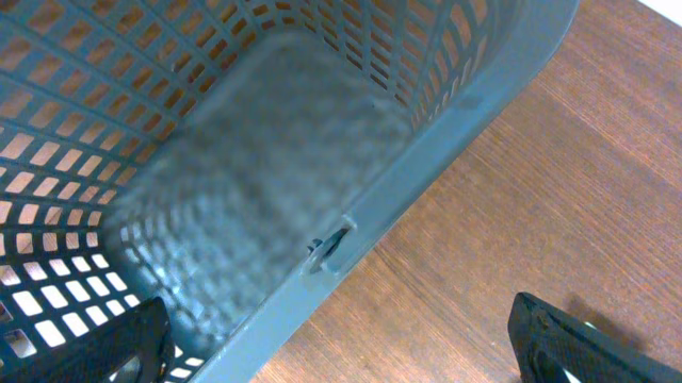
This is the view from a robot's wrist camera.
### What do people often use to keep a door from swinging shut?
A doorstop

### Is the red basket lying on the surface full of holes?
The basket does have many holes, but it is grey-blue rather than red.

### Distance to the surface at (528, 277) exceeds distance to the surface at (38, 350) by how much? No need to be exact. Write numbers in words.
ten centimetres

### Where along the depth axis is the grey basket at (427, 160), counting from the camera? No need to be exact. Write numbers in words.
thirteen centimetres

### Camera distance of the surface at (644, 256)? No need to be exact. Write numbers in words.
thirty-six centimetres

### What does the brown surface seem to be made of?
It looks like wood, or something with a wood-grain finish.

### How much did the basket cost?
The photo doesn't show a price, so I can't tell what it cost.

